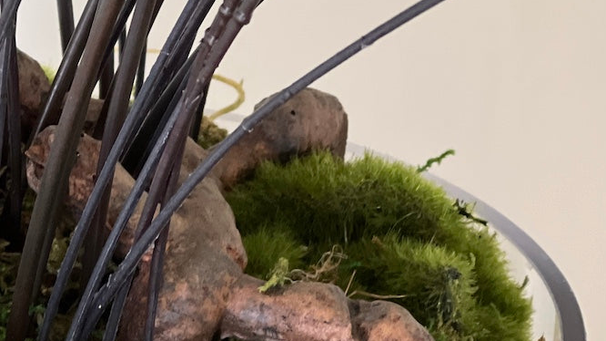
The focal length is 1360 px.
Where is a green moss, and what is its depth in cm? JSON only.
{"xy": [390, 246], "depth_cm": 40.7}
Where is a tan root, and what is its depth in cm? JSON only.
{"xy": [240, 297], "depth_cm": 35.7}
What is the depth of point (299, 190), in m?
0.431
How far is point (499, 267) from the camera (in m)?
0.420
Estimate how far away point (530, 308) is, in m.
0.407
